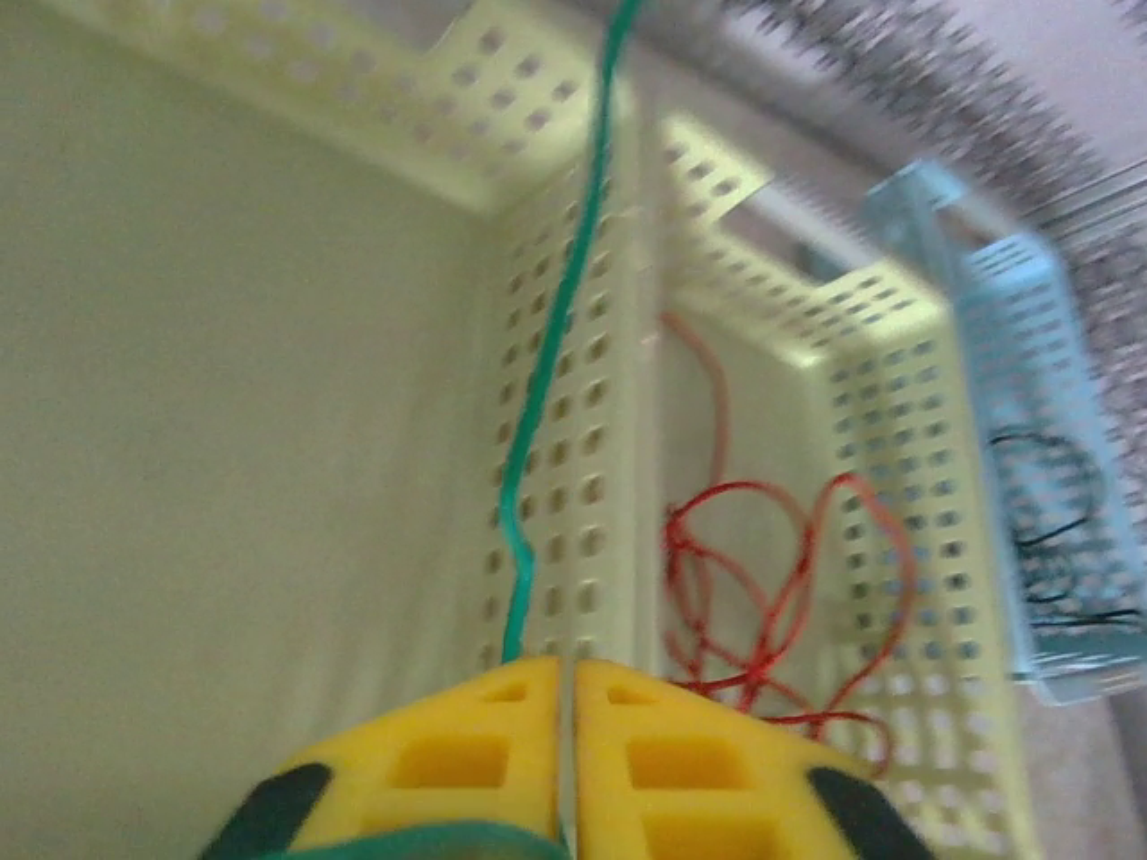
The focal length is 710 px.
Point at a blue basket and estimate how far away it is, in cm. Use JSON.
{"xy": [1069, 554], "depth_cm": 47.4}
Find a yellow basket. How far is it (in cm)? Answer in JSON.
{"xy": [273, 332], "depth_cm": 22.3}
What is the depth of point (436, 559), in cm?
23.7
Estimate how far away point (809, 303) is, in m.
0.356
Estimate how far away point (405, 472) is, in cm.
23.9
